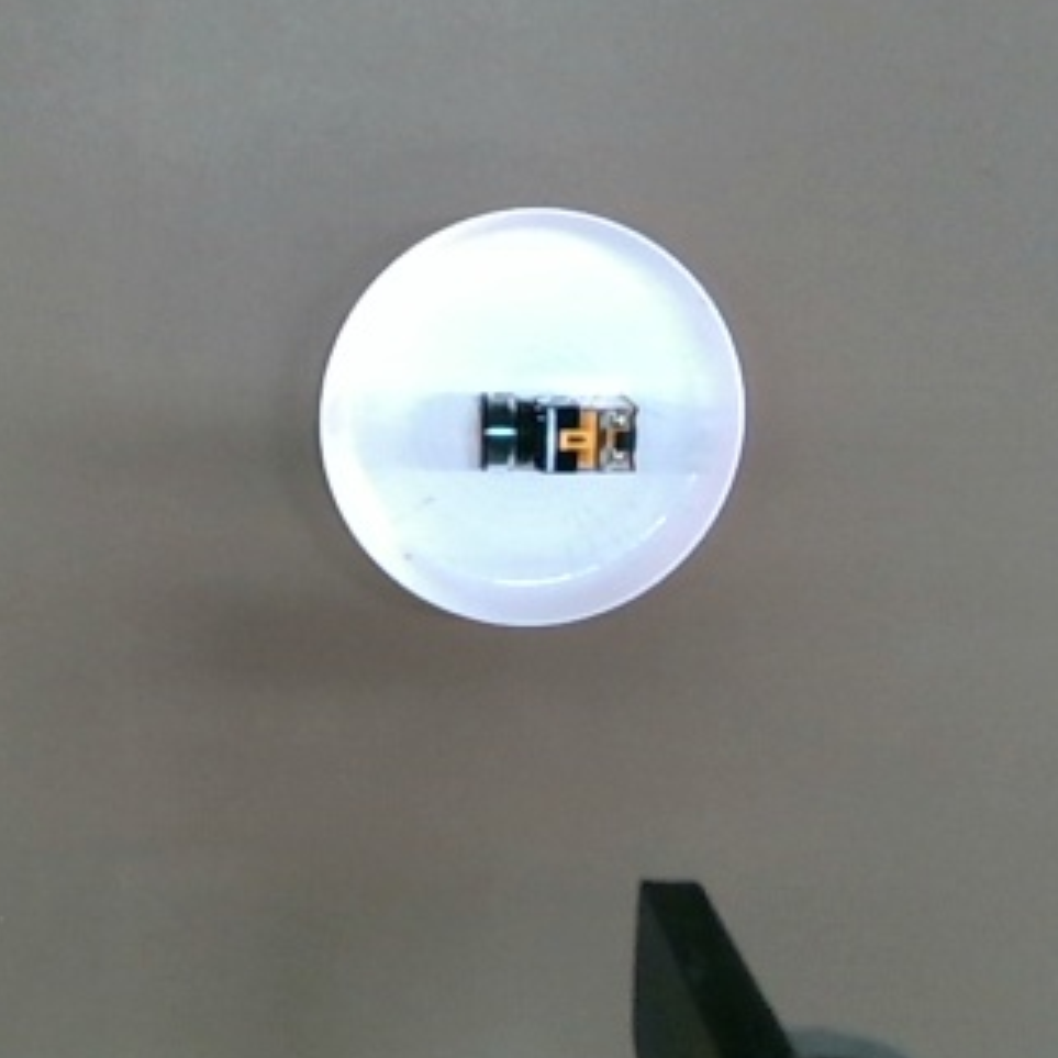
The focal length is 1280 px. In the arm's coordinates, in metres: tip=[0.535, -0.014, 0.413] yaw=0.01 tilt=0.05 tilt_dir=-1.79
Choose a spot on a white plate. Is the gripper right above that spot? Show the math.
White plate: pixel (515, 301)
Where the gripper would land: (335, 428)
Error right in the image ≈ 0.080 m
Error up in the image ≈ 0.055 m
Image right, in the arm's axes = (cos(yaw), sin(yaw)) = (cos(0.01), sin(0.01)) = (1.000, 0.010)
Image up, in the arm's axes = (-sin(yaw), cos(yaw)) = (-0.010, 1.000)
Move = error right × image right + error up × image up = 0.080 × (1.000, 0.010) + 0.055 × (-0.010, 1.000) = (0.079, 0.056) m
Target = tip + move = (0.535, -0.014) + (0.079, 0.056) = (0.614, 0.042) m
Length of the move = √(0.079² + 0.056²) = 0.097 m
Lined up (within 0.02 m)? 0.097 ≥ 0.02, so no
